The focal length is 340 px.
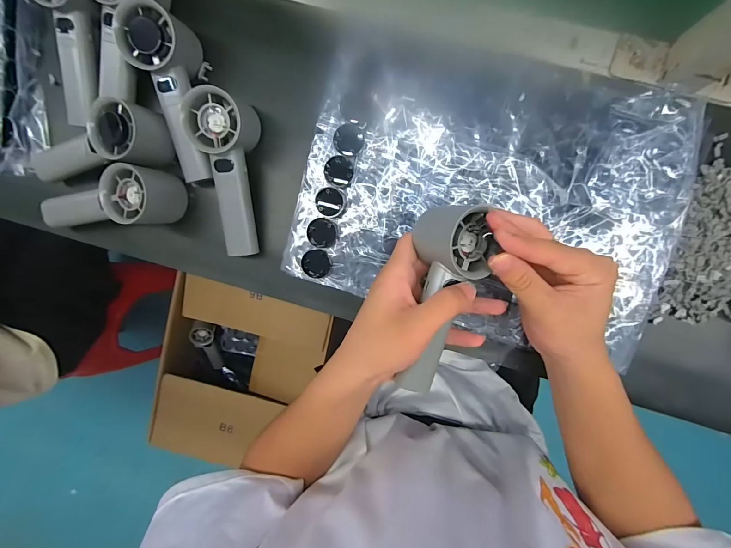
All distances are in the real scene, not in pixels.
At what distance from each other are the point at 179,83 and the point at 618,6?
0.604m

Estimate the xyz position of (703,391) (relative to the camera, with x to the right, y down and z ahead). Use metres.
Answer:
(0.354, 0.123, 0.355)

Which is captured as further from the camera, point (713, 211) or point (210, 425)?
point (210, 425)

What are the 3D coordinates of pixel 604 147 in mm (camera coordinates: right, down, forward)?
(224, -119, 318)

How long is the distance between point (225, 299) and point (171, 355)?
0.638 feet

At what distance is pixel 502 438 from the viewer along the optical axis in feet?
1.242

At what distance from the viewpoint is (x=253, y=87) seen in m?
0.471

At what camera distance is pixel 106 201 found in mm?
334

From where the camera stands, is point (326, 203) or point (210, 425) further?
point (210, 425)

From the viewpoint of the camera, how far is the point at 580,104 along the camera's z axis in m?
0.319

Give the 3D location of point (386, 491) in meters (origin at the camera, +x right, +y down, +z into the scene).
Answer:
(0.016, 0.173, 0.270)

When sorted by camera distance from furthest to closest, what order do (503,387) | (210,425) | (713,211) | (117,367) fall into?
(210,425) → (117,367) → (503,387) → (713,211)

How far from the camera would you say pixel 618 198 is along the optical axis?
1.035 ft

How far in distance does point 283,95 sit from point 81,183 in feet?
0.946

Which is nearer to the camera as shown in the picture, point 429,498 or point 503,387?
point 429,498

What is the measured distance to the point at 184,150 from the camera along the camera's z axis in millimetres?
348

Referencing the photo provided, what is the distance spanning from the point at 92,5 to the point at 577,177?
19.35 inches

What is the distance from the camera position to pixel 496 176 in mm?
333

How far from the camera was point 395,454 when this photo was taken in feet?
1.004

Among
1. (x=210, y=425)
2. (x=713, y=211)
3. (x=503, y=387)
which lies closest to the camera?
(x=713, y=211)

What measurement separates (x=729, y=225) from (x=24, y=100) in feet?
2.391

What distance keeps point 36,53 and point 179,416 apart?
0.841 m

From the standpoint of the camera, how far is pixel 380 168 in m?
0.341
